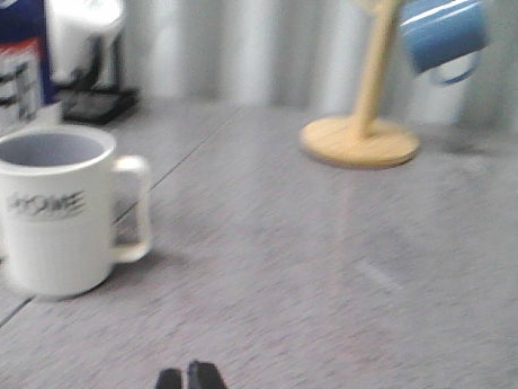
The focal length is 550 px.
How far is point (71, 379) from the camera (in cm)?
32.1
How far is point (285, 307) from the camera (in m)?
0.380
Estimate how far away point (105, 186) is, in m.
0.367
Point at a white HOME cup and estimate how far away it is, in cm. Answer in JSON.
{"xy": [51, 174], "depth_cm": 33.5}
